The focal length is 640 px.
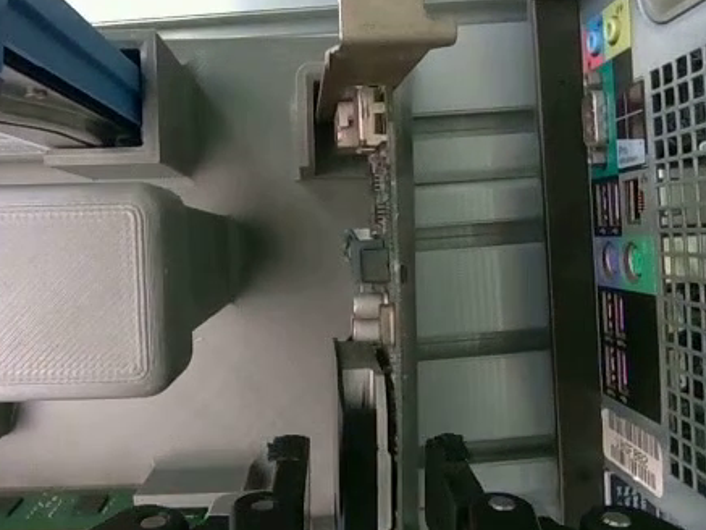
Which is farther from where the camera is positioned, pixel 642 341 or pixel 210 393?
pixel 210 393

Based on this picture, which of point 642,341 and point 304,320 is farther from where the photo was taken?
point 304,320

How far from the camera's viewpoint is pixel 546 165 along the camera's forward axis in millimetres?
213

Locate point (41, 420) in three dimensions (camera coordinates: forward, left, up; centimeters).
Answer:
(22.0, 11.0, -5.5)

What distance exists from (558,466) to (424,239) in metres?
0.09

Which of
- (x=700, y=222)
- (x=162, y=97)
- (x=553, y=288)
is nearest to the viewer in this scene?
(x=700, y=222)

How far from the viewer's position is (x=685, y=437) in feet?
0.56

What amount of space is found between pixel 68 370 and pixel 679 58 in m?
0.16

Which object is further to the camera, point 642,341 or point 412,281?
point 412,281

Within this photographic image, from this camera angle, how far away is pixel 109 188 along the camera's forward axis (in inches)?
3.23

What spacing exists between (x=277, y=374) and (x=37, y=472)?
0.301 feet

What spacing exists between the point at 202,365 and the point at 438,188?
10.5 cm

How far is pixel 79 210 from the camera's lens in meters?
0.08

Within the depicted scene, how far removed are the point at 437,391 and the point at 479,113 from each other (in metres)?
0.10

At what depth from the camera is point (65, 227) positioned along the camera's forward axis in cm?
8.1

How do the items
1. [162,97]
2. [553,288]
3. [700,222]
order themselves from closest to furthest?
[700,222]
[162,97]
[553,288]

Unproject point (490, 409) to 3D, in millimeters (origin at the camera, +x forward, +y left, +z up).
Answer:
(233, -50, -53)

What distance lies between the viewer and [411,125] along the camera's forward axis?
22.7 cm

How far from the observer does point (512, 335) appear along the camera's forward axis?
232 millimetres

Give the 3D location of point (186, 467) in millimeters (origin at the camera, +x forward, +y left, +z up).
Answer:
(222, 59, -71)

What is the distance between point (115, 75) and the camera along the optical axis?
15.9 cm

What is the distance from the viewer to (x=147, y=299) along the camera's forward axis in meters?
0.08

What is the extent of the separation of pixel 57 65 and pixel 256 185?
0.10 metres
